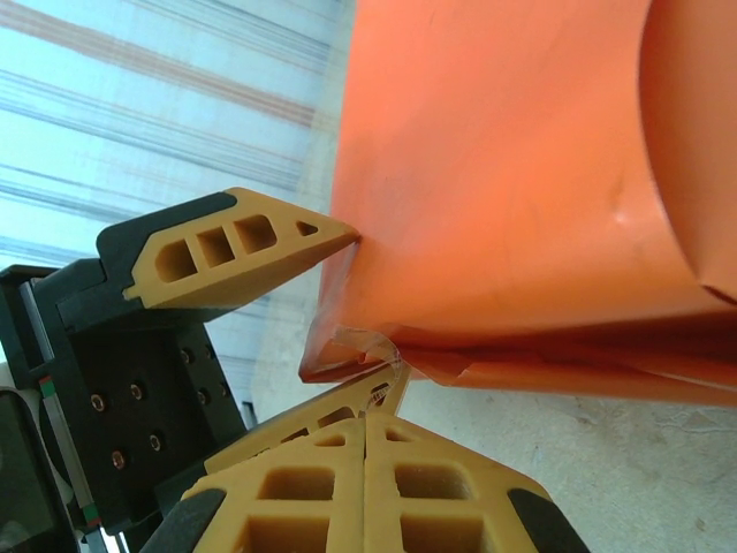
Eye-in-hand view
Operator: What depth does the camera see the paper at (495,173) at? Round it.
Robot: 7 cm.
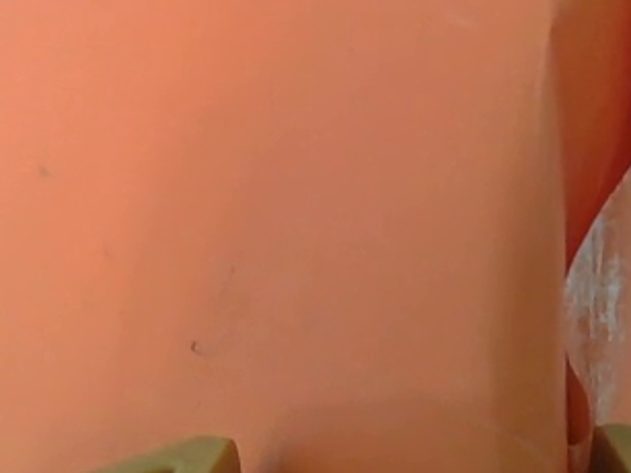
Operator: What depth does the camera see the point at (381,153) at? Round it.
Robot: 9 cm.
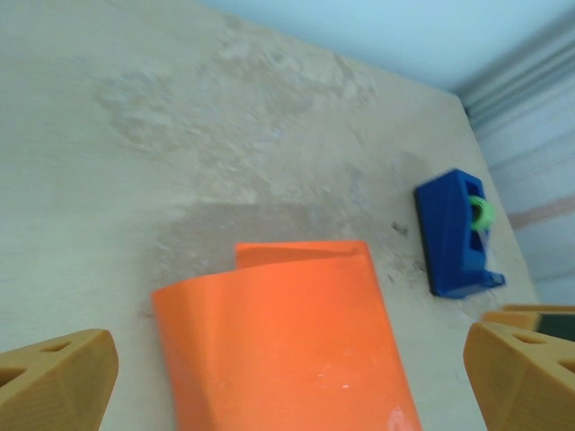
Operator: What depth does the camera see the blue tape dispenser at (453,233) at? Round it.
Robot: 42 cm.
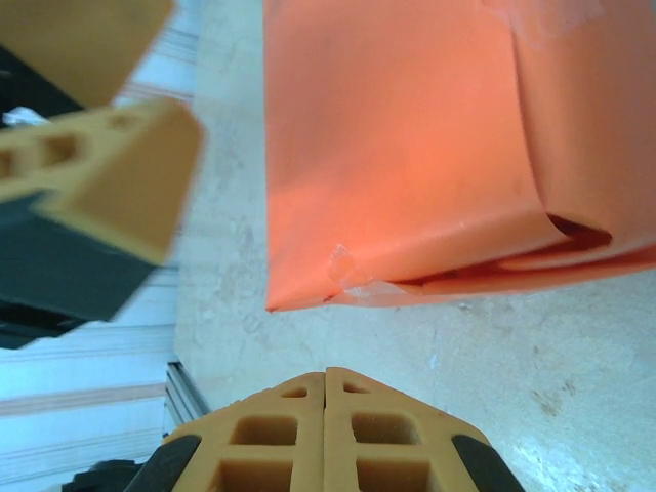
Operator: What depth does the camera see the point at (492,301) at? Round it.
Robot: 17 cm.
